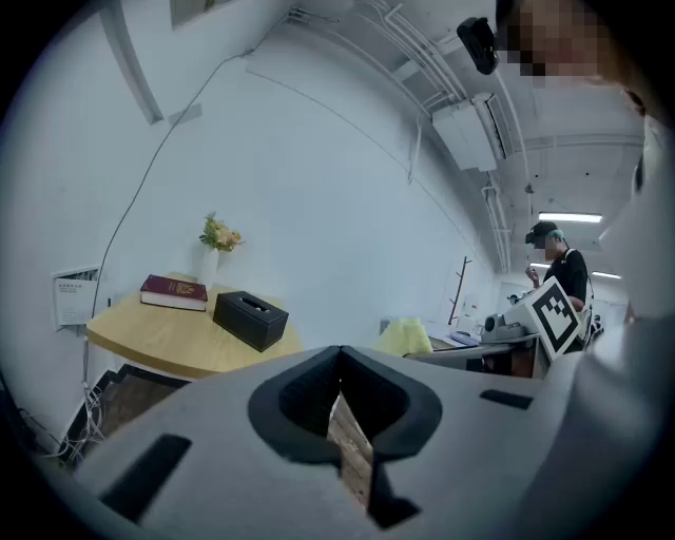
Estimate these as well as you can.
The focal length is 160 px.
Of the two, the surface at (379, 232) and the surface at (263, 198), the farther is the surface at (379, 232).
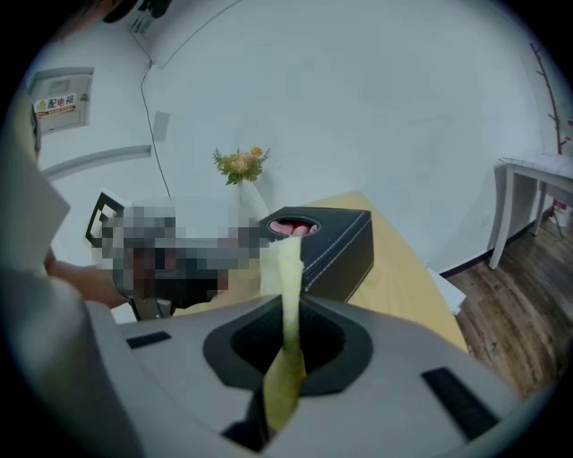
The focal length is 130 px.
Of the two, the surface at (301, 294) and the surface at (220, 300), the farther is the surface at (220, 300).
